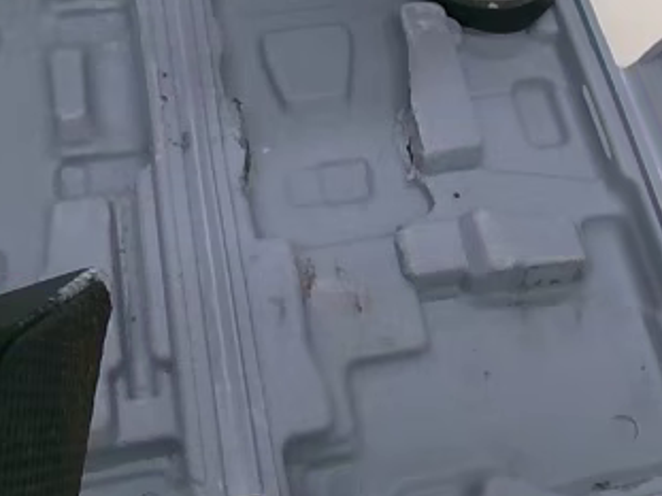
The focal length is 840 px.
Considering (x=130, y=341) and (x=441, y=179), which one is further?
(x=441, y=179)

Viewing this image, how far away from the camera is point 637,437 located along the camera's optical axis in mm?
214

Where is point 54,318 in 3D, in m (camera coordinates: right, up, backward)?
(-0.028, -0.007, -0.083)

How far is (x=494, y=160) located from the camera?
0.790ft

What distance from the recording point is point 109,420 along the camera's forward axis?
19.9 cm

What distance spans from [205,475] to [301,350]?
38mm

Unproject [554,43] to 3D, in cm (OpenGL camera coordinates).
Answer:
(6.9, 6.3, -25.7)

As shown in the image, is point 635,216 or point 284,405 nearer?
point 284,405

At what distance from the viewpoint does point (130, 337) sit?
0.678ft

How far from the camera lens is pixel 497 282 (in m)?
0.22

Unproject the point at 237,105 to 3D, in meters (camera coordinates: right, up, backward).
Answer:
(-0.026, 0.040, -0.233)

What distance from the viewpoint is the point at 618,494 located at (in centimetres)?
19.4

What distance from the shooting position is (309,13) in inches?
10.37

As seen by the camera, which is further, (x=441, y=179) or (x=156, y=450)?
(x=441, y=179)

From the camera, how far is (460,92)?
0.24 m

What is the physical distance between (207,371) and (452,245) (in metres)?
0.07

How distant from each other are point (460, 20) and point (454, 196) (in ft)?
0.20

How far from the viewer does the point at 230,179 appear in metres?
0.22

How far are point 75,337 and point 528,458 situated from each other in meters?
0.15

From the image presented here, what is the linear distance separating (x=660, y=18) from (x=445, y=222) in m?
0.12

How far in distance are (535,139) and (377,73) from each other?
2.03 inches
